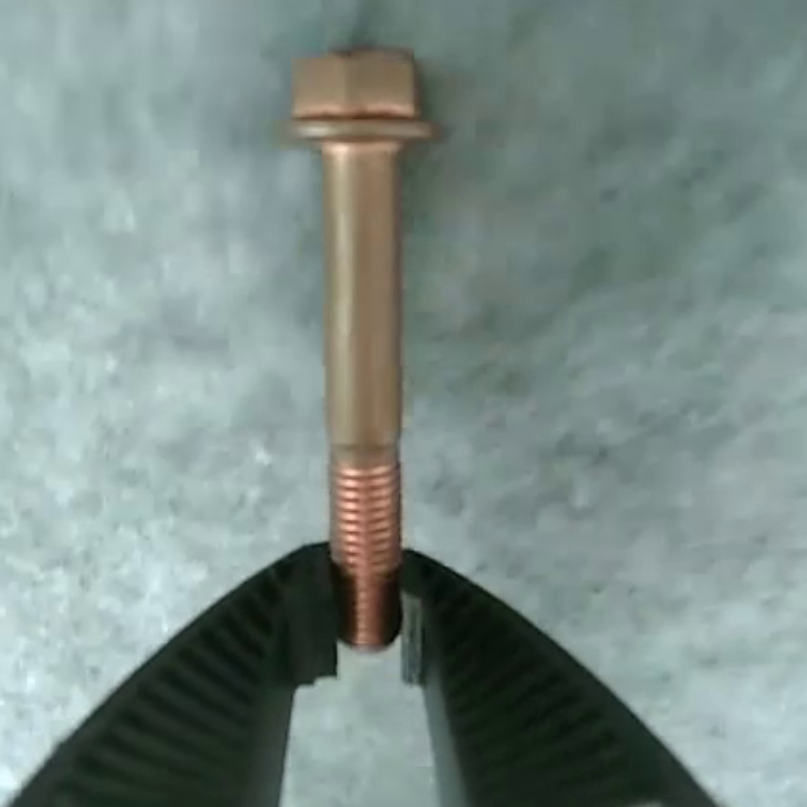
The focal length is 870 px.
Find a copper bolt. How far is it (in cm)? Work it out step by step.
Position in the image: (361, 334)
Edges: (355, 50), (401, 558)
Size in pixels = √((401 - 355)² + (558 - 50)²) = 510 px
Real size ≈ 6.6 cm
Depth = focal length · real size / size in pixels = 870 · 6.6 / 510 = 11.3 cm
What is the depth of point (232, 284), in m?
0.126
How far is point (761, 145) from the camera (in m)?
0.113
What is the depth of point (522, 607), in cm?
17.0
